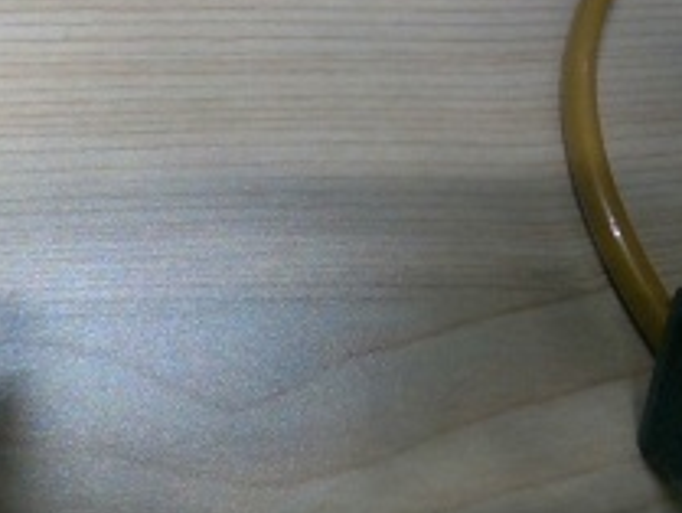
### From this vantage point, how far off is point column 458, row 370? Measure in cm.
The camera is separated from point column 458, row 370 by 14 centimeters.

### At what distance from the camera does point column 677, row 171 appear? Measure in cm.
From where the picture was taken, point column 677, row 171 is about 17 centimeters away.

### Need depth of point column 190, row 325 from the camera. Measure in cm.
In camera coordinates, point column 190, row 325 has a depth of 14 centimeters.

